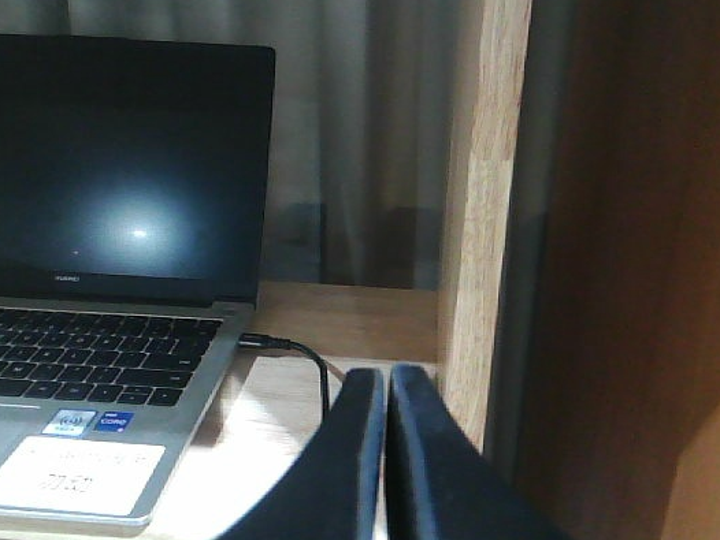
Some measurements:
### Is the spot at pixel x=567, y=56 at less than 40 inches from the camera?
yes

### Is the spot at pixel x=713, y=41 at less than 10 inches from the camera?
no

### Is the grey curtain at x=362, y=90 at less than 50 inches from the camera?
yes

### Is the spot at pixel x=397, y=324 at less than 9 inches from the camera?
no

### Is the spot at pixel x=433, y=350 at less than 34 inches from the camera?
yes

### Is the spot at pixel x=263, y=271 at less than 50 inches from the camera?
yes

